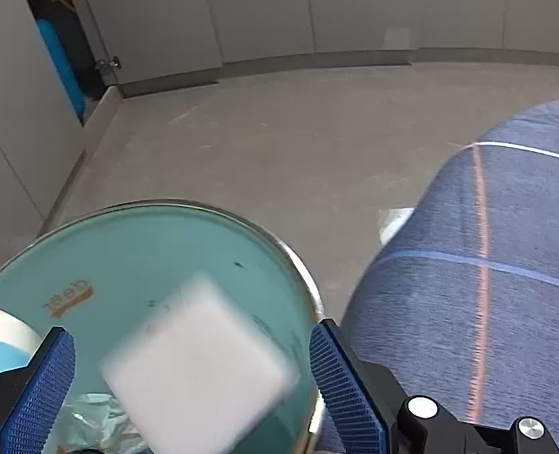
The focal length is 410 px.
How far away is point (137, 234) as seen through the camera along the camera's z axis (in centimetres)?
24.5

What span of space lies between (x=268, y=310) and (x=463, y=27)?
1.681 metres

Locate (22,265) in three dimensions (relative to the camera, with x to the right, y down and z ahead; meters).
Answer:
(-0.161, 0.025, 0.223)

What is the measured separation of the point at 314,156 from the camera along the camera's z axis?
122.8 cm

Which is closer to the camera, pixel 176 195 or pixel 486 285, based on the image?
pixel 486 285

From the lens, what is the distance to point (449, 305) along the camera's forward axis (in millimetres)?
155

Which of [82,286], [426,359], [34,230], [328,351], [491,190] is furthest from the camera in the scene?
[34,230]

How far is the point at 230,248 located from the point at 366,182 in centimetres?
95.9

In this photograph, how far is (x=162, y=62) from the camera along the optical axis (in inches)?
59.98

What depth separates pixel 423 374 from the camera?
0.137 metres

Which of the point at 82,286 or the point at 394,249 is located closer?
the point at 394,249

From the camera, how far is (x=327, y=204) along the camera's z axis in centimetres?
108.8

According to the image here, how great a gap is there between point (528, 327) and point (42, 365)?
0.172m

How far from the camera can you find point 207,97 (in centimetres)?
153.9

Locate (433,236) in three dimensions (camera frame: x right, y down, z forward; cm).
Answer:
(7.2, 0.4, 18.2)

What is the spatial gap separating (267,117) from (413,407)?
138.5 centimetres

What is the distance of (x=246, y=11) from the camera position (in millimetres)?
1399

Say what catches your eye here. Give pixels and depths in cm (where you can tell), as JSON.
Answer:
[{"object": "blurred white box", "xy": [200, 374]}, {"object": "blue checked cloth", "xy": [527, 254], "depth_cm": 16.8}]
